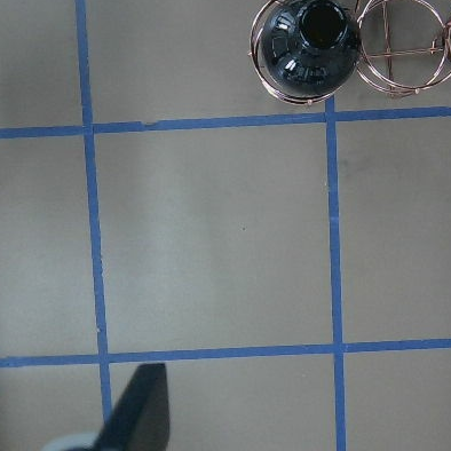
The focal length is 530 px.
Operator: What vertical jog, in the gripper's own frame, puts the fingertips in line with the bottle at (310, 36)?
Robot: Up: 12 cm.
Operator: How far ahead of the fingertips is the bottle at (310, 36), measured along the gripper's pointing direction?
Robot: 13 cm.
